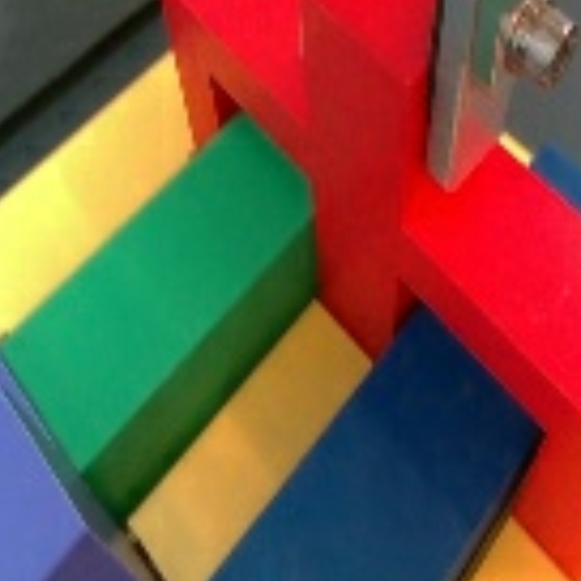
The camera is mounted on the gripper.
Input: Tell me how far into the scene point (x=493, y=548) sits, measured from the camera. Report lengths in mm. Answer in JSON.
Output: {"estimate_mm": 172}
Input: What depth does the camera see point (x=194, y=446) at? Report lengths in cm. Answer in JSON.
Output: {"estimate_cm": 19}
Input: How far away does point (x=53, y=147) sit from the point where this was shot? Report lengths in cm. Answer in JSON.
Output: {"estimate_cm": 31}
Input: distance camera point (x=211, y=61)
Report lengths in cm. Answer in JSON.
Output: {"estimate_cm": 19}
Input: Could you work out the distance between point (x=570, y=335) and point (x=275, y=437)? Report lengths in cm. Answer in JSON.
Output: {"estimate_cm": 9}
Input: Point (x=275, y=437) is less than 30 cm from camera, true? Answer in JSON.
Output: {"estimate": true}
